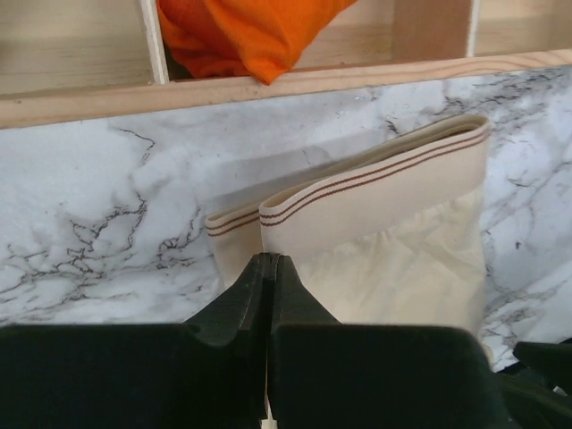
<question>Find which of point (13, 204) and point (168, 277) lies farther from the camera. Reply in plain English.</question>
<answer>My answer is point (168, 277).</answer>
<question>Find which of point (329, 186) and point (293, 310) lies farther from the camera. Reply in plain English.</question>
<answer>My answer is point (329, 186).</answer>
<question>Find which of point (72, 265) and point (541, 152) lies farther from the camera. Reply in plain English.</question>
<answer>My answer is point (541, 152).</answer>
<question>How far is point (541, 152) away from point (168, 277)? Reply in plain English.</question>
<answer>Around 25.5 cm, point to point.</answer>
